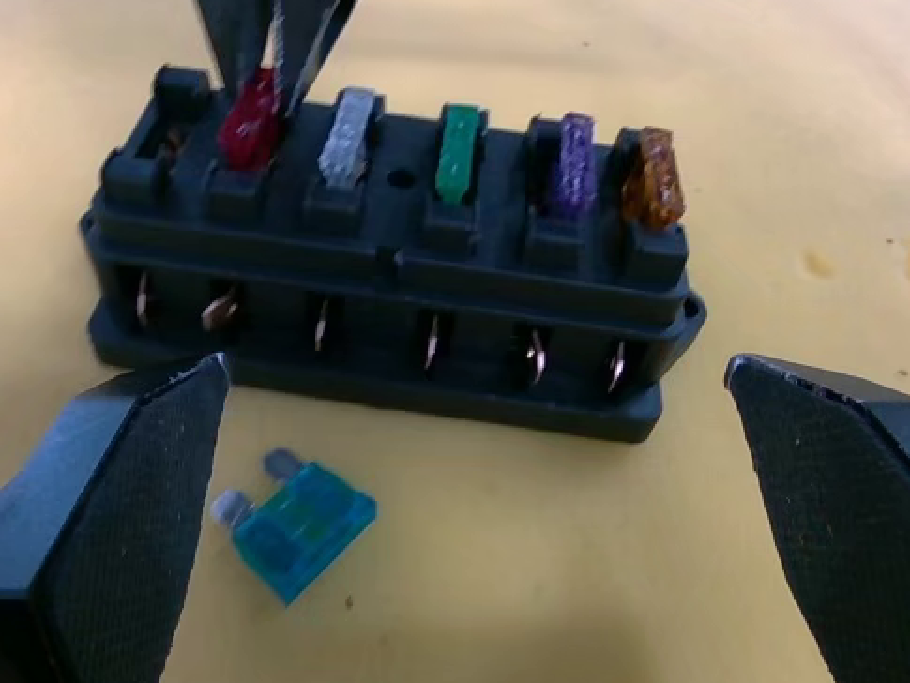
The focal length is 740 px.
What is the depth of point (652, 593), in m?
0.11
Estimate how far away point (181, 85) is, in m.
0.12
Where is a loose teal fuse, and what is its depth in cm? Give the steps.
Pixel: (293, 531)
Edge pixels: (244, 561), (333, 472)
Apparent size = √((333 - 244)² + (561 - 472)²) = 126 px
True size ≈ 1.9 cm
Distance from the camera = focal length × true size / apparent size = 740 × 1.9 / 126 = 11.2 cm
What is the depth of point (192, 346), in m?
0.12
